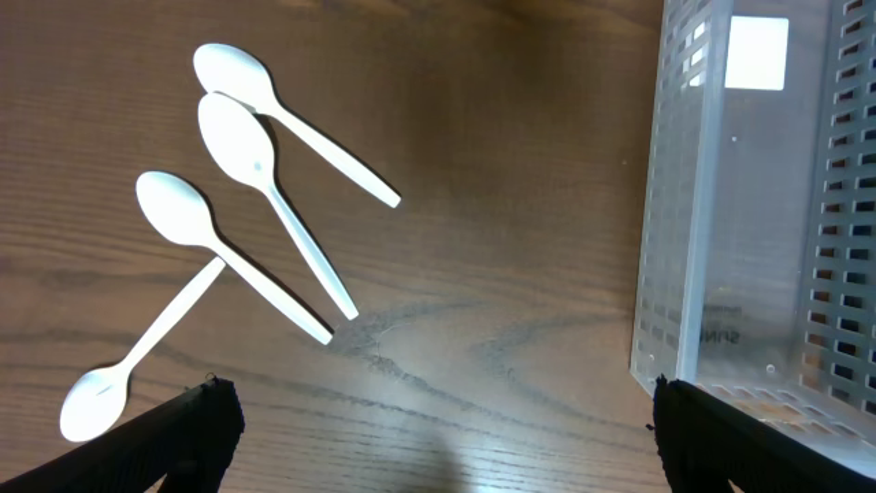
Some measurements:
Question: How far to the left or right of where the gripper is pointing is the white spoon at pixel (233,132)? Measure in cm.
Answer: My estimate is 13.3 cm to the left.

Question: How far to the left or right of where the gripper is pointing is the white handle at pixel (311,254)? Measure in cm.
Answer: My estimate is 8.5 cm to the left.

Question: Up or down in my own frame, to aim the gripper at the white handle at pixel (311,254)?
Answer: You'd move down.

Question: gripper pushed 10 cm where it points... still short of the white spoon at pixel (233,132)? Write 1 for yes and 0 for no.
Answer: 1

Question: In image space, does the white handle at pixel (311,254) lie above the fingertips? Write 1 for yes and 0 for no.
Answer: 1.

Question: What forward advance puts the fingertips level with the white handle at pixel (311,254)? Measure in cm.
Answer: Approximately 19.0 cm.

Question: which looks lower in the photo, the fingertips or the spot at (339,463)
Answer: The spot at (339,463) is lower in the photo.

